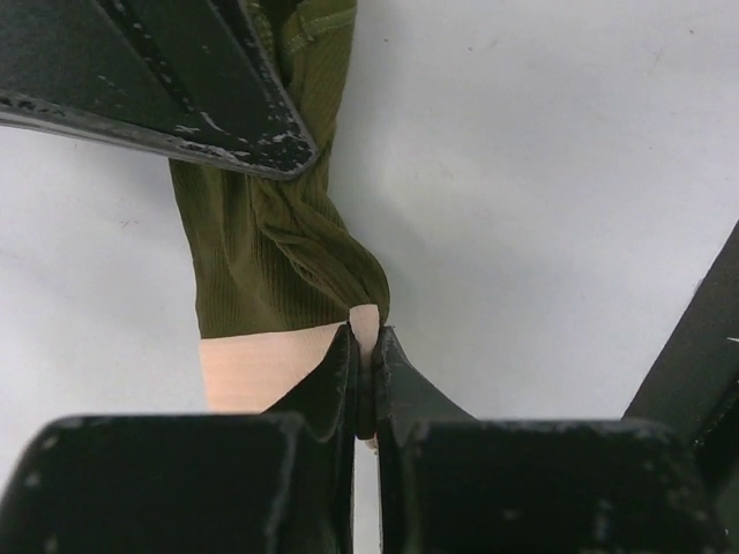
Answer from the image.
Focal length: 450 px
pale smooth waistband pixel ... (248, 372)
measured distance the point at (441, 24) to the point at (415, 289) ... 101 mm.
